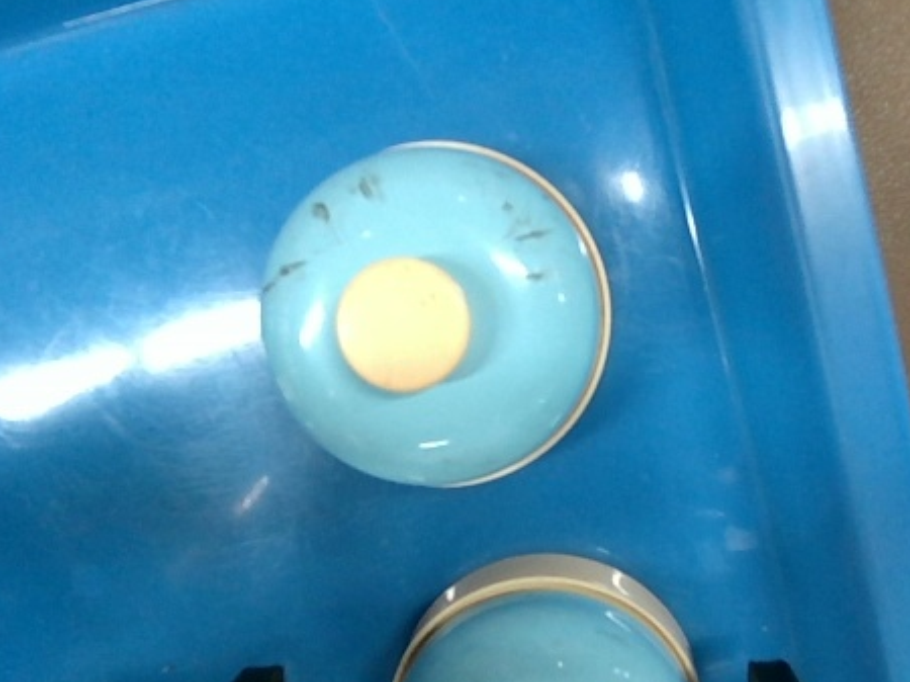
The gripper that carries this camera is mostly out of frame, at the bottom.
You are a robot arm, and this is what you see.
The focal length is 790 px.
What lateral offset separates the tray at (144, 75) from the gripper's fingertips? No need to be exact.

left by 7 centimeters

